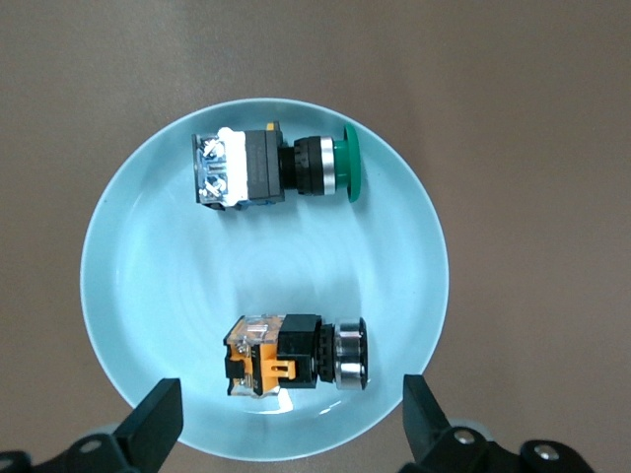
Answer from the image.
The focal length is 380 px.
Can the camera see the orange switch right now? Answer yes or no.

Yes

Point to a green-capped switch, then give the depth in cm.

[275, 166], 17.8 cm

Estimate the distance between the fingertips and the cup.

Not found

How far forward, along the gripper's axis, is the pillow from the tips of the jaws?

Can't see any pillow

